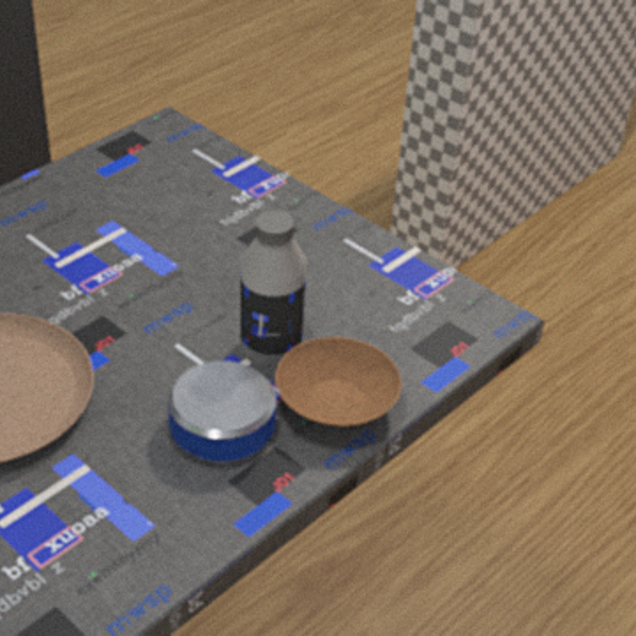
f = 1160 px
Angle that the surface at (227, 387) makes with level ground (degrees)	0 deg
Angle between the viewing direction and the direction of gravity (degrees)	49 deg
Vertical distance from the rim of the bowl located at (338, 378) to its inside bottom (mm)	24mm
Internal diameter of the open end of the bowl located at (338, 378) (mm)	98mm
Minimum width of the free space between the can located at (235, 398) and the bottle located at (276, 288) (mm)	33mm
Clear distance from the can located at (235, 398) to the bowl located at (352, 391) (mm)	4mm
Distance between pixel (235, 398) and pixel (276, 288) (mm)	94mm
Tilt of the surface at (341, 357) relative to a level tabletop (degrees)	41 deg
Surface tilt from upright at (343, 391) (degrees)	89 deg
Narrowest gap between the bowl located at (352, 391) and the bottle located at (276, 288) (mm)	7mm
